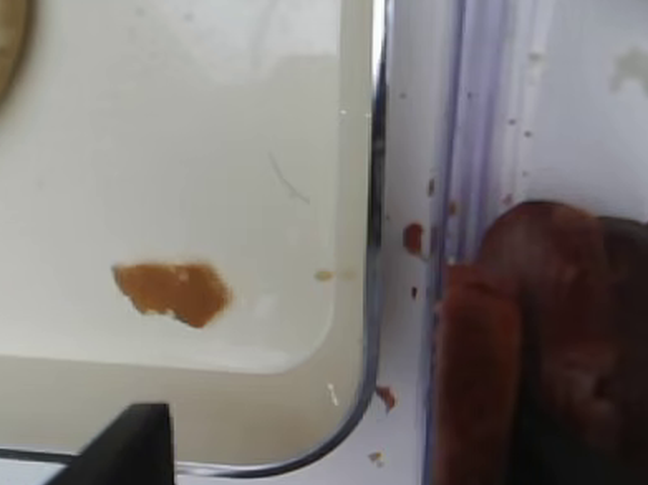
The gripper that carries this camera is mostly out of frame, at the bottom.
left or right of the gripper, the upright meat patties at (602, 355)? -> right
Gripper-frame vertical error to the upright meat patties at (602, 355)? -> up 1.6 cm
